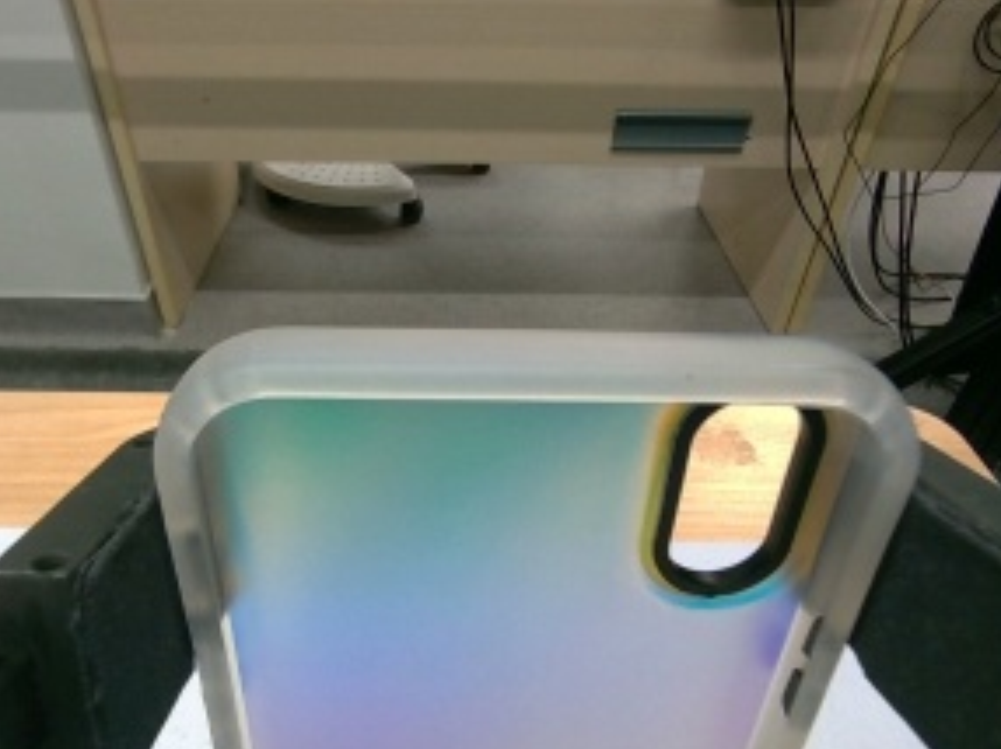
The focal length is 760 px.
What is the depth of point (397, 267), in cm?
165.5
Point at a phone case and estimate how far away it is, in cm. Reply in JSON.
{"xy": [481, 673], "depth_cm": 8.6}
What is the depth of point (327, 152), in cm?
125.0
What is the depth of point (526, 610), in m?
0.081
